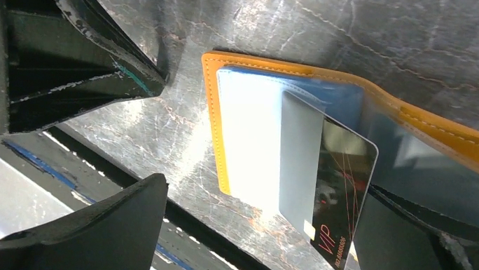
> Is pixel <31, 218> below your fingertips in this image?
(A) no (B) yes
(B) yes
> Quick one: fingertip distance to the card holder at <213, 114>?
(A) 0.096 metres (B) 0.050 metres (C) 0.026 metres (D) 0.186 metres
(B) 0.050 metres
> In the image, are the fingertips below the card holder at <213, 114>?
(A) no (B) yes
(B) yes
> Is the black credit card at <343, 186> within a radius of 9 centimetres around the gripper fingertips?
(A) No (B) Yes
(B) Yes
